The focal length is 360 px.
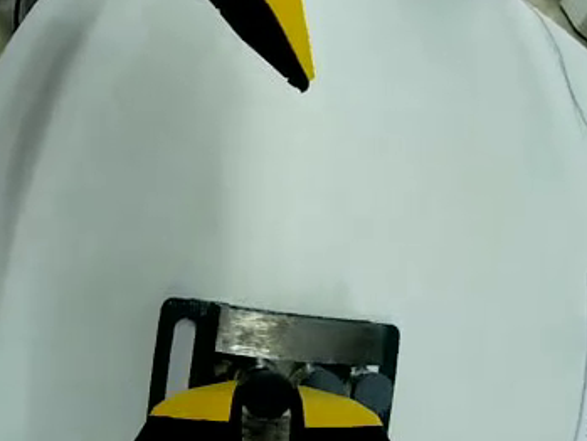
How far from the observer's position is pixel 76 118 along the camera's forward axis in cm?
19.2

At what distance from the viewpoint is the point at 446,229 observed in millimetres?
237

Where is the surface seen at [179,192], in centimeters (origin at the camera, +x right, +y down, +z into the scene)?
(-6.5, -1.6, 19.7)

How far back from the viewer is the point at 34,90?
18.8 centimetres

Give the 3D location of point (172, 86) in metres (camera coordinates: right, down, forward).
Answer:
(-0.079, -0.089, 0.214)

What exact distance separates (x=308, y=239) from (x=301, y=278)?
23mm

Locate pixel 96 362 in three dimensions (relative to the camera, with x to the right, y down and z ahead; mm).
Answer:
(-103, 78, 159)

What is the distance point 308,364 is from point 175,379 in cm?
7.5

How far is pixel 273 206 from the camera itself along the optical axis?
0.685ft

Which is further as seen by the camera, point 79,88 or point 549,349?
point 549,349

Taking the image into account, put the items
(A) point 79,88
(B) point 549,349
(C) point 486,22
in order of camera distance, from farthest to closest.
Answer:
(C) point 486,22
(B) point 549,349
(A) point 79,88

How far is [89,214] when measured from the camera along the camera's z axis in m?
0.179

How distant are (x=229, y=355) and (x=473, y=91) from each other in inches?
11.93

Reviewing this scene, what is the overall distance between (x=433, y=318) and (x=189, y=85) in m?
0.223

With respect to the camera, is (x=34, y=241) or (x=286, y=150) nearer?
(x=34, y=241)

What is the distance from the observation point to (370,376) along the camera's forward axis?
0.132m

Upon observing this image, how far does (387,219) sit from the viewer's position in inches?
8.91

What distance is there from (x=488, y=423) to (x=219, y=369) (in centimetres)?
21.0

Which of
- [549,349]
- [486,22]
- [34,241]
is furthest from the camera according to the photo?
[486,22]

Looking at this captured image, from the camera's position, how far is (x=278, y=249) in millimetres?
202

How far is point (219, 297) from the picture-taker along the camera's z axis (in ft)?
0.613

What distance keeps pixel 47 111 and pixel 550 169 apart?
44.3cm

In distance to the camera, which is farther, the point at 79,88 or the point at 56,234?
the point at 79,88
